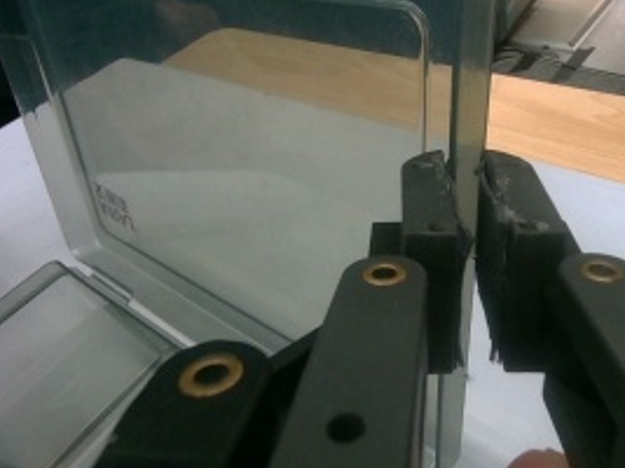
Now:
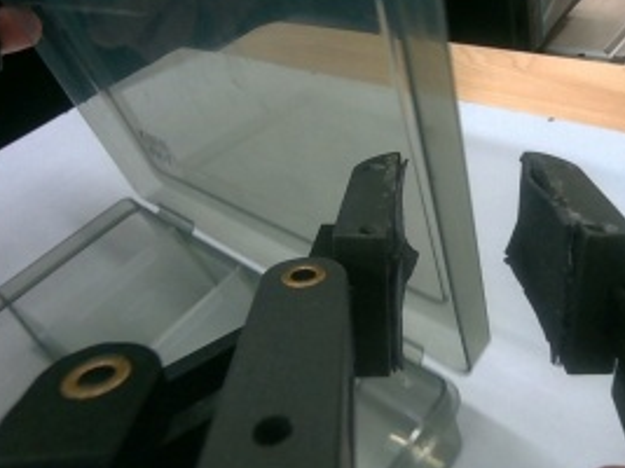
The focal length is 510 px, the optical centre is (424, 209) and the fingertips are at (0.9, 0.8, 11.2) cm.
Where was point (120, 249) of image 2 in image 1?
[48, 321]
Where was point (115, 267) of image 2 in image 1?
[43, 344]
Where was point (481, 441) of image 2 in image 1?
out of view
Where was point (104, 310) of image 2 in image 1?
[30, 397]
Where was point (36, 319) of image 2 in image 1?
out of view
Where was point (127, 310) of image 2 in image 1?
[54, 396]
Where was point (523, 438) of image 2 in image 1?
out of view
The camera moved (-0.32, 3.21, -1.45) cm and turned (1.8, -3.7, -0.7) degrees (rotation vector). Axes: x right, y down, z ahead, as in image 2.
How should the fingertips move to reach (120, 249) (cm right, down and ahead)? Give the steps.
Same point in image 1: (48, 321)
Lens distortion: small
Without the rotation = (48, 321) rotated by (-1.8, 3.7, 0.7) degrees = (93, 328)
Parallax in y = 328 − 249 = 79 px
Pixels from centre = 328 − 209 = 119 px
Depth = (focal length × move down − pixels from centre × move ahead) / parallax = (510 × 3.21 − 119 × (-1.45)) / 79 = (1637.1 − (-172.55)) / 79 = 1809.65 / 79 = 22.9 cm
Right of the camera = (x − centre x) × depth / focal length = (120 − 424) × 22.9 / 510 = -13.7 cm
Down from the camera = (y − centre y) × depth / focal length = (249 − 209) × 22.9 / 510 = 1.8 cm
From the fingertips = (right, down, depth) − fingertips = (-13.7, 1.8, 22.9) − (0.9, 0.8, 11.2) = (-14.6, 1.0, 11.7) cm
Between the fingers? no
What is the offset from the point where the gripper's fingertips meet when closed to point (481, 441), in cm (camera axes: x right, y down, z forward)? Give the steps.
Same point in image 1: out of view, so can't triangulate
Estimated depth ≈ 16.8 cm
Right of the camera = (x − centre x) × depth / focal length = (481 − 424) × 16.8 / 510 = 1.9 cm
Down from the camera = (y − centre y) × depth / focal length = (441 − 209) × 16.8 / 510 = 7.6 cm
From the fingertips = (right, down, depth) − fingertips = (1.9, 7.6, 16.8) − (0.9, 0.8, 11.2) = (1.0, 6.8, 5.6) cm
Between the fingers? no
